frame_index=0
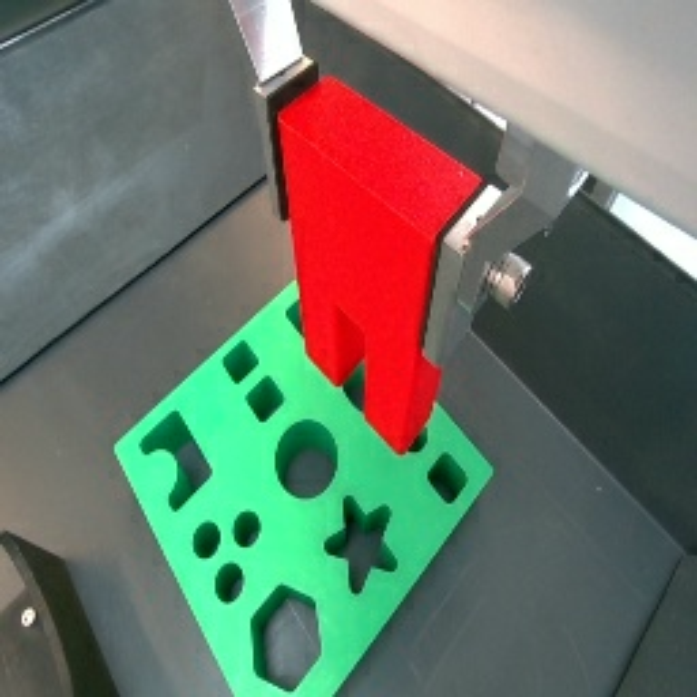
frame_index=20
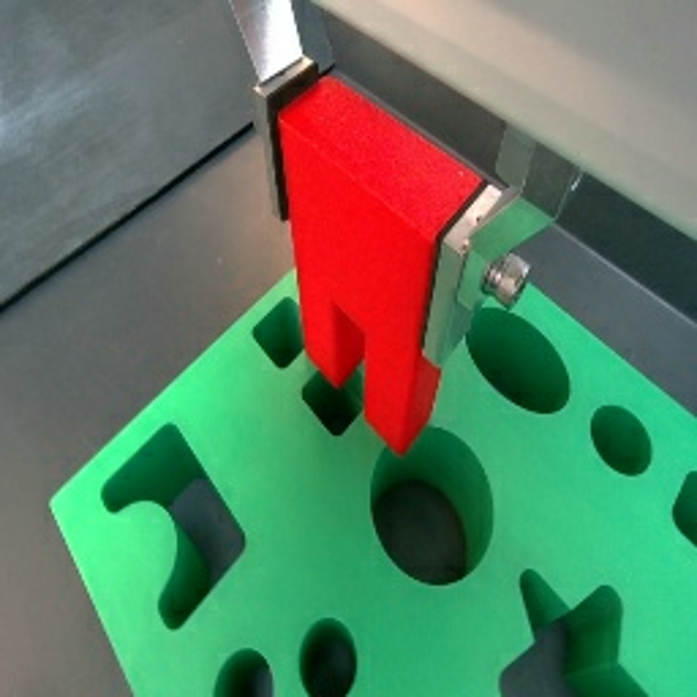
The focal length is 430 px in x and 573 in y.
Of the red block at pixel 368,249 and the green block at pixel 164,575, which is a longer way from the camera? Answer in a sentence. I'd go with the green block.
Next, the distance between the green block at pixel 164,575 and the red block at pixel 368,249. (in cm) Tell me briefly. Just about 12.9 centimetres.
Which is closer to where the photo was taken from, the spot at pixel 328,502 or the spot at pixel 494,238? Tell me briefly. The spot at pixel 494,238, by the look of it.
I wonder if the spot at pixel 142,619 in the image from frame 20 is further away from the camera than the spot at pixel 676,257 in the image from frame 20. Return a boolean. false
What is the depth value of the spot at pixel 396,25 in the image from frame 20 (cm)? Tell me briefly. 8.3 centimetres from the camera.
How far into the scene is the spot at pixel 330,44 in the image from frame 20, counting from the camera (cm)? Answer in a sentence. It's roughly 41.2 centimetres from the lens.
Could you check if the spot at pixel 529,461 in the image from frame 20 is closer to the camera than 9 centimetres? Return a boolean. false
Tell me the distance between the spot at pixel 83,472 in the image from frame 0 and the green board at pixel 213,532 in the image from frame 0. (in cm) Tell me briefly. About 15.3 centimetres, straight-line.
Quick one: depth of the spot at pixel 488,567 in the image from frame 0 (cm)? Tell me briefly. 37.0 centimetres from the camera.
